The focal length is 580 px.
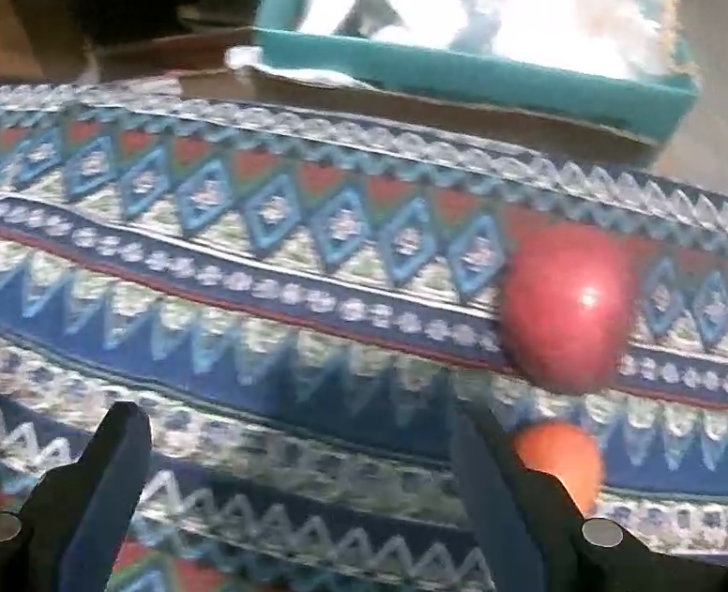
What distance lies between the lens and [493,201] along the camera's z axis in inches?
11.39

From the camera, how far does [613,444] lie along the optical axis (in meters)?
0.26

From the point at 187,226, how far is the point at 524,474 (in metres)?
0.23

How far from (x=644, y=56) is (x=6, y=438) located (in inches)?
18.98

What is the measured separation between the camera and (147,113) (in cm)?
30.3

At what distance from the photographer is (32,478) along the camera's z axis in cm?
22.2

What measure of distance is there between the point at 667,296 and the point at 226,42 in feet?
2.04

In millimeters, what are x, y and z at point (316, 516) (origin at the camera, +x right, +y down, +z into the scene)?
(-19, 96, 239)

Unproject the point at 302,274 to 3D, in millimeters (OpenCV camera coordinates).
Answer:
(-30, -11, 285)

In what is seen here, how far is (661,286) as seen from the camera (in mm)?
286

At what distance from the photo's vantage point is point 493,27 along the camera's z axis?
407mm

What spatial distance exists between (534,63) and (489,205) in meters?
0.18

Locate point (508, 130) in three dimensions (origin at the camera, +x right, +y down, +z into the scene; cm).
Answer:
(11.5, -12.7, 43.1)

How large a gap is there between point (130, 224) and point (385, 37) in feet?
0.91

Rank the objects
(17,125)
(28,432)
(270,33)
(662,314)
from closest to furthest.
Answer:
(28,432) → (662,314) → (17,125) → (270,33)

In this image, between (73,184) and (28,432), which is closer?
(28,432)

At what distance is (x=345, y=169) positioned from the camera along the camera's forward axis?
29.5cm

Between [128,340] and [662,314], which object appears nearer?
[128,340]

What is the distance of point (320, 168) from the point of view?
0.968 feet

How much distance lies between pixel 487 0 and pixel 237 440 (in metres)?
0.37

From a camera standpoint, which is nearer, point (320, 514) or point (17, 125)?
point (320, 514)

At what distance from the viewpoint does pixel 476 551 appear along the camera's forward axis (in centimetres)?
23.7

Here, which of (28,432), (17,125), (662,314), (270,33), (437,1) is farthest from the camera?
(437,1)
